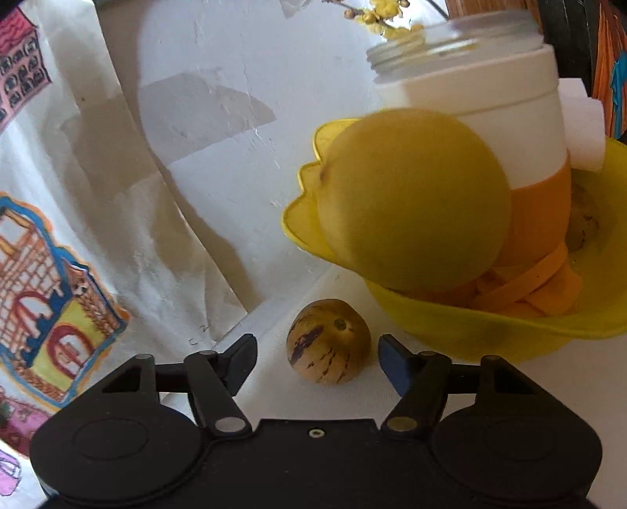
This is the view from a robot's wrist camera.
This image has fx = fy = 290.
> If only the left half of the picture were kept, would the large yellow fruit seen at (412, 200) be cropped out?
yes
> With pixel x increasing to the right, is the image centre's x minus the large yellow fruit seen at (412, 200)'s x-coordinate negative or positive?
negative
